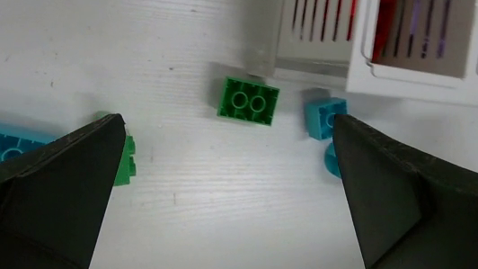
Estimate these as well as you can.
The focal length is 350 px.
Q1. Find the true width of the green brick at pixel (x=248, y=101).
A1. 3.2 cm

Q2. What distance separates the green brick at pixel (x=248, y=101) from the camera?
A2. 28.2 cm

Q3. Length of the green brick at pixel (x=248, y=101) (longest side)?
A3. 4.5 cm

